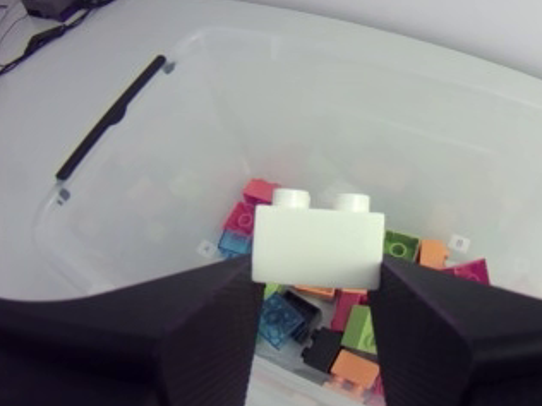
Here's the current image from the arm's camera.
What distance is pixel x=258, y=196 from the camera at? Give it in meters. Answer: Pixel x=258, y=196 sits about 0.347 m away.
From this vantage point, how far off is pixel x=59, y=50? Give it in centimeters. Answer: Estimated at 65.7 cm.
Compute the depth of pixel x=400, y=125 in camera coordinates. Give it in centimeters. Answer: Looks like 22.7 cm.
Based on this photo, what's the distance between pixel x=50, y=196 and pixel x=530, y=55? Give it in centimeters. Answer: Looks like 52.4 cm.
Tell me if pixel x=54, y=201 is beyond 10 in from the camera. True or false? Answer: False.
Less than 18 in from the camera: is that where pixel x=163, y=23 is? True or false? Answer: False.
